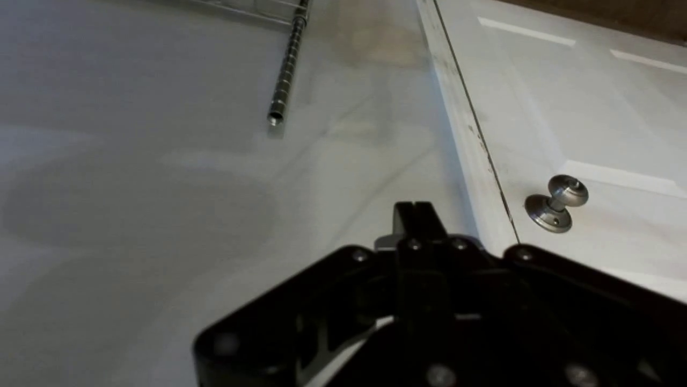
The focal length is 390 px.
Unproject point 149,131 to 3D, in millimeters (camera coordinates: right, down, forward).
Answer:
(-235, -76, 474)

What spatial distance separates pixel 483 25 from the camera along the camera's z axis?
928mm

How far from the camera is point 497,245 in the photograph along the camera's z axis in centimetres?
48.6

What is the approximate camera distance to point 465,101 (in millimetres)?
695

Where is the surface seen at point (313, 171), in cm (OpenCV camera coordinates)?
(-4.1, -2.9, 49.6)

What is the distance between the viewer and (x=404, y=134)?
0.590 meters

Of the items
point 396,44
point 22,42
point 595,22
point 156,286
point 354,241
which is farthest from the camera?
point 595,22

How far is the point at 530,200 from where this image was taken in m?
0.572

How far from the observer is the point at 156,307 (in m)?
0.344

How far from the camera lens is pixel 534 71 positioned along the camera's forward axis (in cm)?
83.6

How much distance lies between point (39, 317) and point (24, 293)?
2.8 cm

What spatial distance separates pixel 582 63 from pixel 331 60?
0.642 meters

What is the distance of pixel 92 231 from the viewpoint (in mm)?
376

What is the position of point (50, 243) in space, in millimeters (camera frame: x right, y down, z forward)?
(-270, 45, 361)

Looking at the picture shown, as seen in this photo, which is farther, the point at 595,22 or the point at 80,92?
the point at 595,22

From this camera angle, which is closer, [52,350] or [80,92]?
[52,350]

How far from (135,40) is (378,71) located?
1.233 feet

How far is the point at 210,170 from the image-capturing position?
0.458 metres

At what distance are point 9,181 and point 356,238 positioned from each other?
35.6cm

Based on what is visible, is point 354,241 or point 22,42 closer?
point 354,241

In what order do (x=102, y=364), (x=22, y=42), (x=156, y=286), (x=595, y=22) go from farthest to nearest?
(x=595, y=22) → (x=22, y=42) → (x=156, y=286) → (x=102, y=364)

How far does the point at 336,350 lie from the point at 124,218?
0.353 metres

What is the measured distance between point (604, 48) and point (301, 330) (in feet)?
4.046
